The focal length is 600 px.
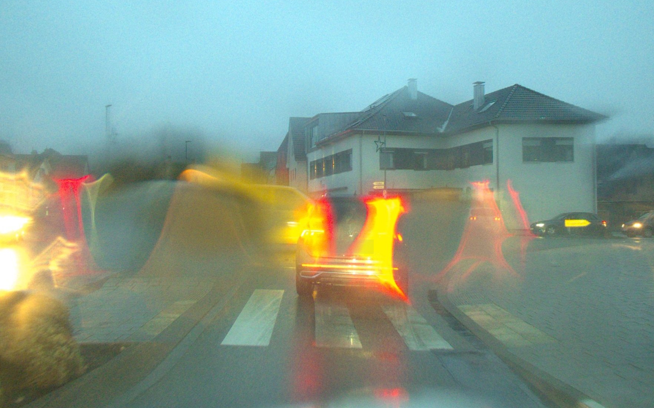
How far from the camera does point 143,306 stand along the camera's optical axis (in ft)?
28.2

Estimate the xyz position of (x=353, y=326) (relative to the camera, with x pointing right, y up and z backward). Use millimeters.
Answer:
(361, -1575, -8053)

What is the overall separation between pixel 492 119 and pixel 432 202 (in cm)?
703

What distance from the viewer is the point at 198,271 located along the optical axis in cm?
1173

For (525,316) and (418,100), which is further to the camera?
(418,100)

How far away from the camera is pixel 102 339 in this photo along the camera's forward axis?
6.52 meters

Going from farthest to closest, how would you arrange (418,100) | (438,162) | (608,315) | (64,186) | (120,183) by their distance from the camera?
(64,186)
(418,100)
(438,162)
(120,183)
(608,315)

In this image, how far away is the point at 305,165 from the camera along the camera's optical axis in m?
66.6

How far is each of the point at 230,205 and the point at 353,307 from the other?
31.3 feet

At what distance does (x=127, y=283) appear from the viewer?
1057cm

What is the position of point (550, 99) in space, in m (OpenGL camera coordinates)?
(16.53, 7.37, -43.99)

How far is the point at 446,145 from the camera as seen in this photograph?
49.9m

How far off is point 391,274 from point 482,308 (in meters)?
1.40

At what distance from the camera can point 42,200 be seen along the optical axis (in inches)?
2770

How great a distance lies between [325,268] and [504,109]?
37.1 metres

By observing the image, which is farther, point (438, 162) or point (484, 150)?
point (438, 162)

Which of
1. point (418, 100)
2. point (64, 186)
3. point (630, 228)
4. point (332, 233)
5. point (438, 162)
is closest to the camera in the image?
point (332, 233)

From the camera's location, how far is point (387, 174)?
4847cm

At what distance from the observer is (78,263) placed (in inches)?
594

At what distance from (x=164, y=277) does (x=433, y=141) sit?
41.0 m

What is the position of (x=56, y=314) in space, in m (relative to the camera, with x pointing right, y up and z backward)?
(-2.40, -0.94, -5.35)

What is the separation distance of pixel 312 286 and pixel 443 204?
35.0 m

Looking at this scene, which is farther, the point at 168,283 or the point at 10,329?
the point at 168,283
